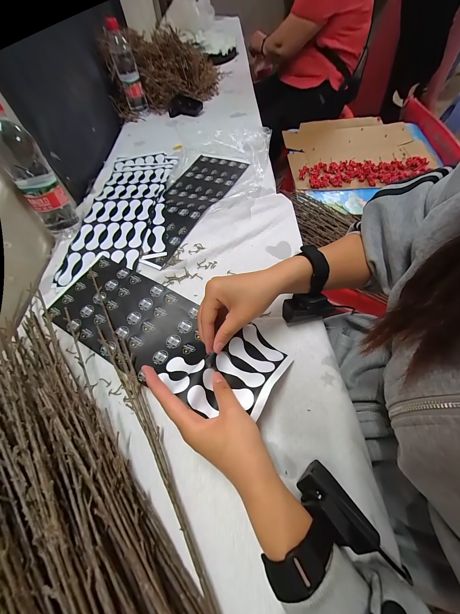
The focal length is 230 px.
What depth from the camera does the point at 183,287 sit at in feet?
1.30

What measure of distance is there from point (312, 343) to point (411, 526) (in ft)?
0.77

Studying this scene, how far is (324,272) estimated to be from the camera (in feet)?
0.96

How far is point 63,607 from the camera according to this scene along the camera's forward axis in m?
0.17

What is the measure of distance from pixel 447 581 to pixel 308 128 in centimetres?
140.7

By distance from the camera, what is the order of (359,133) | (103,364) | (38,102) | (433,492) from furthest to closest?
(359,133) > (38,102) > (103,364) > (433,492)

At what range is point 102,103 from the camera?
732mm

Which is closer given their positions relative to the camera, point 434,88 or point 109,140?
point 109,140

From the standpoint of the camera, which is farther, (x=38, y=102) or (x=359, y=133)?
(x=359, y=133)

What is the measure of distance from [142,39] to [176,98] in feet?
0.76

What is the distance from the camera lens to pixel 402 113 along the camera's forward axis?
1100 mm

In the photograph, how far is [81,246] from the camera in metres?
0.45

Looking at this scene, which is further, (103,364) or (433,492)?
(103,364)

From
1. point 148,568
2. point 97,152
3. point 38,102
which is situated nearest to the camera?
point 148,568

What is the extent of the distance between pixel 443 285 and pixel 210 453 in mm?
244

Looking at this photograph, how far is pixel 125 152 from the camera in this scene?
679mm

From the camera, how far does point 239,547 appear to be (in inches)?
9.06

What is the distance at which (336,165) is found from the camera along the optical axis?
0.90 metres

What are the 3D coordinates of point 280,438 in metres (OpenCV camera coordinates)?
(0.062, 0.160, 0.280)

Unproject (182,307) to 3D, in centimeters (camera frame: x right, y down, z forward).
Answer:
(-7.9, 0.0, 37.8)

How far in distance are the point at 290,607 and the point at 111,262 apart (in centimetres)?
48.2

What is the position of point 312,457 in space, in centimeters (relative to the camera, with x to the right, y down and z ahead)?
(9.6, 17.5, 26.6)

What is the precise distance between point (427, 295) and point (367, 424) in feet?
0.63
